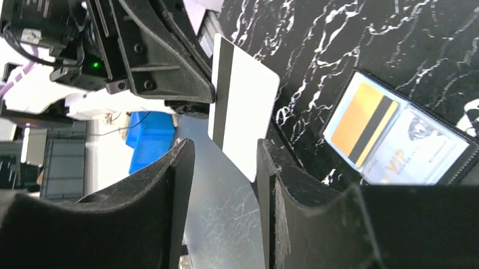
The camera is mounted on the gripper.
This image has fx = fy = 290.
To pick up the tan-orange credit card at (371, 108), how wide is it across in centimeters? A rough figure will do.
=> 5
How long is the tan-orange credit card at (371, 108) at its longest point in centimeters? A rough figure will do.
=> 8
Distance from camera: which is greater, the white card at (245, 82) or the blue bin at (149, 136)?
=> blue bin
